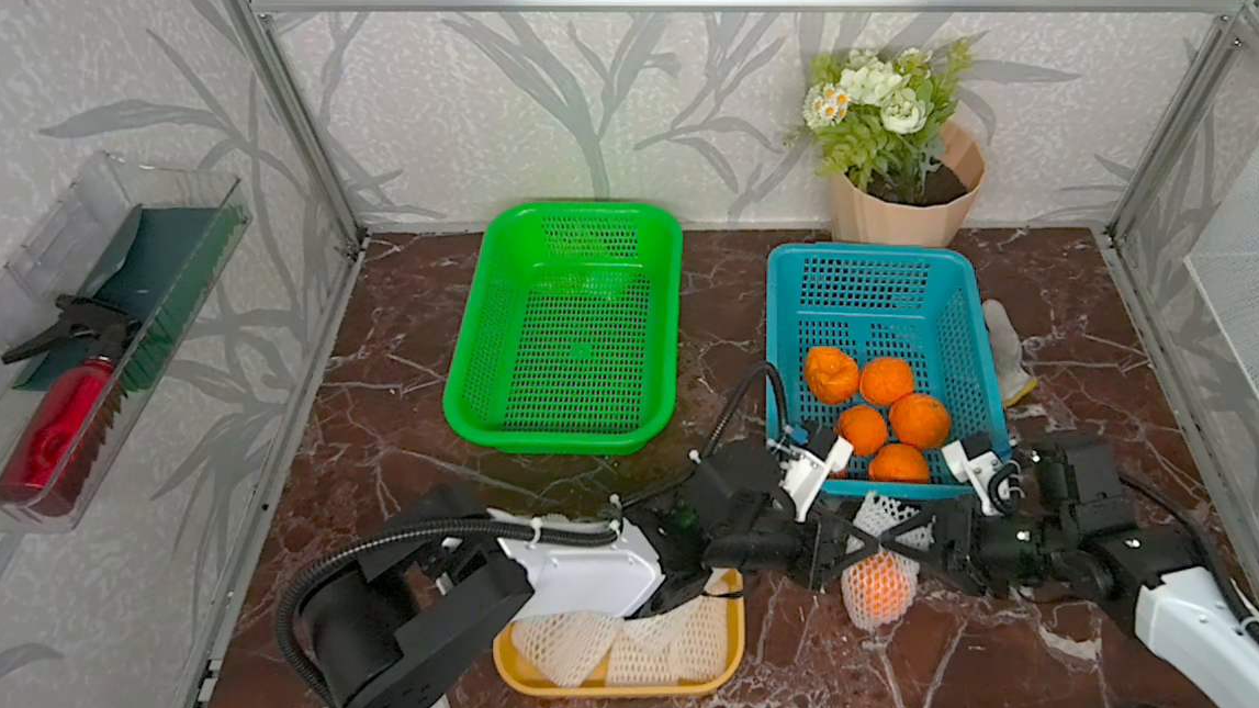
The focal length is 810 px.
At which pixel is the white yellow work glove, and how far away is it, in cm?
(1015, 381), 104.7 cm
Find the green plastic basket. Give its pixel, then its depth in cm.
(565, 334), 109.3 cm
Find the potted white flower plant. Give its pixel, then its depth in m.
(886, 145), 0.936 m
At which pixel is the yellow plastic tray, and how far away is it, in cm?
(513, 662), 82.1 cm
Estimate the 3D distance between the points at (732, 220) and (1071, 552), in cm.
73.7
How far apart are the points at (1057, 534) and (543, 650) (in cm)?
48.7
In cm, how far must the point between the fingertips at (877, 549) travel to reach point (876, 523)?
2.8
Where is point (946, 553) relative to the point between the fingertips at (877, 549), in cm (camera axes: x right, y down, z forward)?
4.8, -1.7, -6.8
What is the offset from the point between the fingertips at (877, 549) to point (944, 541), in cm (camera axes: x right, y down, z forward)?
4.5, -2.9, -7.0
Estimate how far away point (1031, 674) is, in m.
0.834
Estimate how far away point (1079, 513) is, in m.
0.655
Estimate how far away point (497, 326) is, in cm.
106.9
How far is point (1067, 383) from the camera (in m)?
1.061
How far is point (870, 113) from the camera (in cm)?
95.1
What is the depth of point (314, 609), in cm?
48.2
